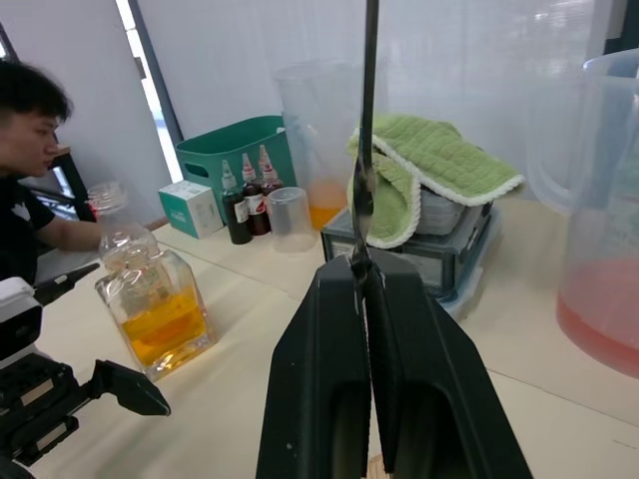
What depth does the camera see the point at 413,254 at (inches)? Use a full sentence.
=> Along the camera's viewing axis, the point at 413,254 is 17.3 in out.
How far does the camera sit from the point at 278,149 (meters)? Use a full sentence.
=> The point at 278,149 has a depth from the camera of 0.729 m.
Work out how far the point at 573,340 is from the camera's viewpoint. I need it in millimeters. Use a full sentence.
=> The range from the camera to the point at 573,340 is 392 mm.
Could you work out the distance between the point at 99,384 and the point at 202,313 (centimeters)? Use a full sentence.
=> distance from the point at 99,384 to the point at 202,313 is roughly 13.5 cm
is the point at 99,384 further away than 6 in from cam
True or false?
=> True
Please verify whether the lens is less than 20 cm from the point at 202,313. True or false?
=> False
